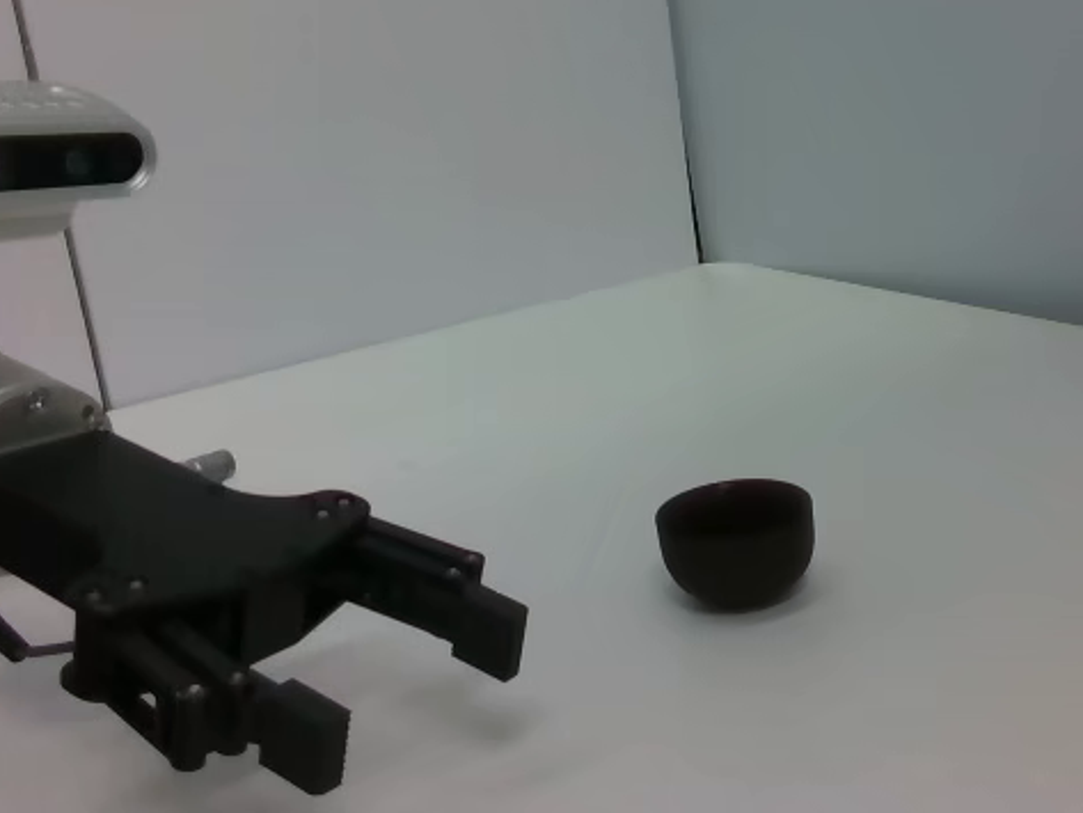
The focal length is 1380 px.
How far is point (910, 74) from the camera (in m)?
0.786
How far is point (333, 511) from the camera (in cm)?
38.5
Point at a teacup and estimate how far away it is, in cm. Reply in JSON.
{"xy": [736, 541], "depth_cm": 42.7}
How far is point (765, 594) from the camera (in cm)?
43.6
